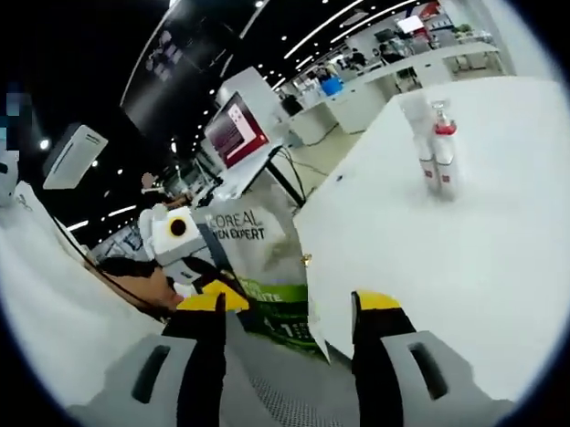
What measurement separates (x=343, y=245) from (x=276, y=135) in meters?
4.433

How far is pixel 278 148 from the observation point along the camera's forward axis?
0.589 meters

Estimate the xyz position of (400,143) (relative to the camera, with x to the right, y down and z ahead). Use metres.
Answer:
(0.350, -0.211, 0.483)

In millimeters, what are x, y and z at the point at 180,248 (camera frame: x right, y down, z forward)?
(-134, 45, 219)

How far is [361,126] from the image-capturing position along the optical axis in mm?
2625

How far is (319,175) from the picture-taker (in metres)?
2.561

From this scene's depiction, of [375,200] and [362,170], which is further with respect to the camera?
[362,170]

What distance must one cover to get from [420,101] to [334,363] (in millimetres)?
411

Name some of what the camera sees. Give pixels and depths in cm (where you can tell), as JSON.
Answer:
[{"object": "red screen", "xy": [236, 131], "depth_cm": 66.3}, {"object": "bottles", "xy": [437, 159], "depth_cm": 23.0}, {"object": "pouch", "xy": [254, 250]}]

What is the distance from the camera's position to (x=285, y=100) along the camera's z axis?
331.8 centimetres

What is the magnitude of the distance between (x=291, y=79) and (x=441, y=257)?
225.96 inches

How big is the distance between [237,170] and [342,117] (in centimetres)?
265.3

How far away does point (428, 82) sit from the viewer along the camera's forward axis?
1267mm

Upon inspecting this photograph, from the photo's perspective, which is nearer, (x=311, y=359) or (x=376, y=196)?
(x=311, y=359)

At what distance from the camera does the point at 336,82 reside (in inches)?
97.94

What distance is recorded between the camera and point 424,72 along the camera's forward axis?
1.214 m

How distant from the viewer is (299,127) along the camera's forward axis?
3625 millimetres

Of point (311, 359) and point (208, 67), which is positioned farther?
point (208, 67)
